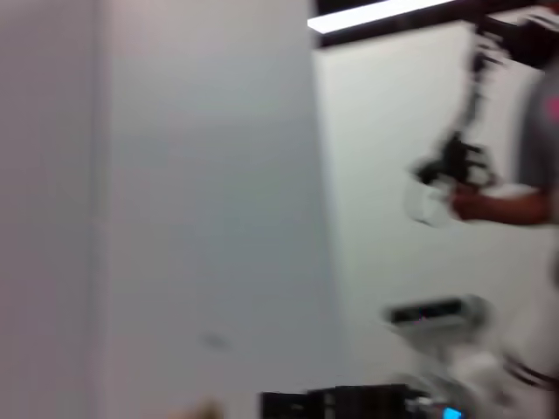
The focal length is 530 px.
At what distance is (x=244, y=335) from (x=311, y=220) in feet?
0.547

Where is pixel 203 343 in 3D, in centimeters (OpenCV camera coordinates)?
(-8.6, 16.3, 65.7)

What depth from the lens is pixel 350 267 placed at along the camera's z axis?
3.345 feet

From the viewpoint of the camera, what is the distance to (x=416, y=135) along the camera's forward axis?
104.9cm

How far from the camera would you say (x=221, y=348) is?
65.6cm

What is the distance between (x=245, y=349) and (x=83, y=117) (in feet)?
1.156

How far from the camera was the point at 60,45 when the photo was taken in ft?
2.177

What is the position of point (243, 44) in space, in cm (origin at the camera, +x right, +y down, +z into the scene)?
(-4.0, -22.4, 71.1)

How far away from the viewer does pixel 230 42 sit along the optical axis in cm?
71.2

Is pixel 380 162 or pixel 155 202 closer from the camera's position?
pixel 155 202

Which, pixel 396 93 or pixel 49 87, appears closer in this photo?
pixel 49 87

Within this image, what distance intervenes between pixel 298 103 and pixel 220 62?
0.117 meters

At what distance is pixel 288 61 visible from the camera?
2.331ft

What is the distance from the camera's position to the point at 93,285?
654 millimetres

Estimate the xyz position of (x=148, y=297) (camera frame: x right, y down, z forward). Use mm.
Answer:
(-156, 106, 663)

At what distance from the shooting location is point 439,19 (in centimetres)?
117.1

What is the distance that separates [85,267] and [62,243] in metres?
0.039

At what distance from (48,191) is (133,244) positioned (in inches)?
4.61

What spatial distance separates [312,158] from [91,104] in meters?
0.289

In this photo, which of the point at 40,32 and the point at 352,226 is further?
the point at 352,226

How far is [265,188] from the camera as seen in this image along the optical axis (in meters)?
0.683
